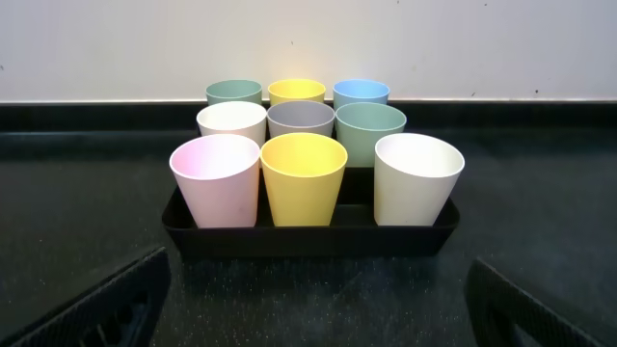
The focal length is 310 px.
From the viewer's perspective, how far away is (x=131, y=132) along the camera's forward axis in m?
0.500

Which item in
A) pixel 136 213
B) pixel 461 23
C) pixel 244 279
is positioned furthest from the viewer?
pixel 461 23

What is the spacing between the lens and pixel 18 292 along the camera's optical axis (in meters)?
0.253

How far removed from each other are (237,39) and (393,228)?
1.110 ft

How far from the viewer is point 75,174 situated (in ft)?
1.310

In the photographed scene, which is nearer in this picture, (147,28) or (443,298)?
(443,298)

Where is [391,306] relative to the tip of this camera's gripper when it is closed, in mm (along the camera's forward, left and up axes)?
(148, -71, -68)

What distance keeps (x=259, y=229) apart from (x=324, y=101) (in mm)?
285

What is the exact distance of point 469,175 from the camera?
403 millimetres

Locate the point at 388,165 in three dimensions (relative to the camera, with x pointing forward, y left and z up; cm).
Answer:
(25.4, -7.0, 0.7)

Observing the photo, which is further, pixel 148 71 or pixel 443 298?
pixel 148 71

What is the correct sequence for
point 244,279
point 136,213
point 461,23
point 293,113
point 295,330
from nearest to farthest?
1. point 295,330
2. point 244,279
3. point 136,213
4. point 293,113
5. point 461,23

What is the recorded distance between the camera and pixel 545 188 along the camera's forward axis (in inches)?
15.04

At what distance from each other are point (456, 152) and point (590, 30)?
0.380m

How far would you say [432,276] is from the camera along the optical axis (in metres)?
0.268

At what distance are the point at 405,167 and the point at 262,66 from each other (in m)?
0.268

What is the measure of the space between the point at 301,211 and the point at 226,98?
8.01 inches

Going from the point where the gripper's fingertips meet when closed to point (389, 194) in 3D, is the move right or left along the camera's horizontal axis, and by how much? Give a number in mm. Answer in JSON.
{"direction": "right", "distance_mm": 76}

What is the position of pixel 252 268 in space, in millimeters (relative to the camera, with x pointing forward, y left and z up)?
(274, 43, -83)

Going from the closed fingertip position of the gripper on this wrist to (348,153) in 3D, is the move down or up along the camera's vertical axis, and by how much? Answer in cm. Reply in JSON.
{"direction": "up", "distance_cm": 5.8}

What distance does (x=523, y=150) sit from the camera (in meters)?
0.466

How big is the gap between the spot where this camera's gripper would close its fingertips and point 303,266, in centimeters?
18.6

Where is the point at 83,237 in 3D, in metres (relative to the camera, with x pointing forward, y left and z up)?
(0.306, 0.216, -0.062)

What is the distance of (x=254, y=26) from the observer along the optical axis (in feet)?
1.395

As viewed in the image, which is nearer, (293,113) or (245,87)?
(293,113)

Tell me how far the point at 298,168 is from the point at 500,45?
0.372 m

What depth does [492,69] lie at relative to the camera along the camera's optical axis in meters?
0.464
